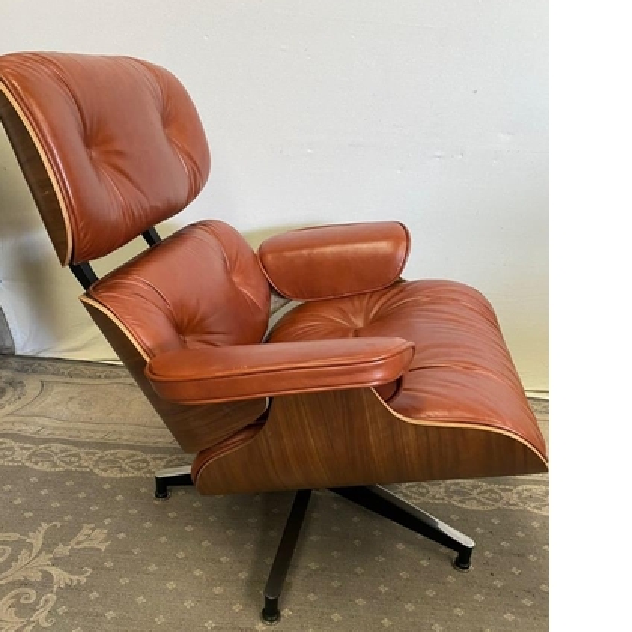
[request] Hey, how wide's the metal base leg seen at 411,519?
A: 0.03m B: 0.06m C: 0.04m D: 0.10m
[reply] C: 0.04m
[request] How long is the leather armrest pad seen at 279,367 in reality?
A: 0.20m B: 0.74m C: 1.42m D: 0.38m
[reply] D: 0.38m
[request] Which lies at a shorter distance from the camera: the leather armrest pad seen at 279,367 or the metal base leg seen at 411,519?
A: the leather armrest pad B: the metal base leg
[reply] A: the leather armrest pad
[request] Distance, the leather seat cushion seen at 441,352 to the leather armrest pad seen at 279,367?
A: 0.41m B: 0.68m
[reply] A: 0.41m
